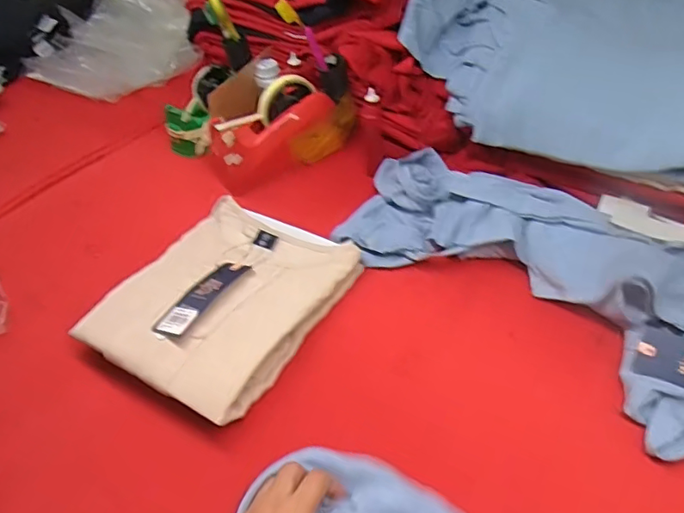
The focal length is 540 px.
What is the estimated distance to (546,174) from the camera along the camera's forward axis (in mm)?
705

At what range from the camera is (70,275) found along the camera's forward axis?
69.3 cm

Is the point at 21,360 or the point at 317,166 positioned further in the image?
the point at 317,166

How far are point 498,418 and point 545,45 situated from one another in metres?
0.412

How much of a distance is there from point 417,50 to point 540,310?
373mm

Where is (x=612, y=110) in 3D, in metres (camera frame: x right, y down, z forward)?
(0.290, -0.157, 0.581)

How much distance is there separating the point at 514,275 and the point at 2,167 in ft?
2.500

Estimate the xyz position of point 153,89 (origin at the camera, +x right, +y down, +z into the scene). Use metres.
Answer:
(-0.349, -0.308, 1.001)

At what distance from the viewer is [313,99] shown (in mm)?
769

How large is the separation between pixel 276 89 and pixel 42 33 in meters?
0.649

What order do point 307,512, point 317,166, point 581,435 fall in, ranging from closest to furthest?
point 307,512
point 581,435
point 317,166

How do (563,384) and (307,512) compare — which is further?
(563,384)

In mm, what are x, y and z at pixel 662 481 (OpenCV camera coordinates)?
(270, 189, 456)

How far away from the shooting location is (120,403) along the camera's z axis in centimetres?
54.5

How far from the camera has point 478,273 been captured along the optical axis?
2.065ft

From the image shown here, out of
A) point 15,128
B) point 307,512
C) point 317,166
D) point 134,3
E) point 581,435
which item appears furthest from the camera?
point 134,3

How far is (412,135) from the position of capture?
0.763 metres

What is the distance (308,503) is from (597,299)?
34.8cm

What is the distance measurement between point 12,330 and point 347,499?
1.342 ft

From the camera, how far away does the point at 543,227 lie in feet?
1.995

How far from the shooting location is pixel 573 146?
0.609 m

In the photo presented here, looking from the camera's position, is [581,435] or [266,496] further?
[581,435]

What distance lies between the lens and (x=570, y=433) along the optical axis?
50.4 centimetres
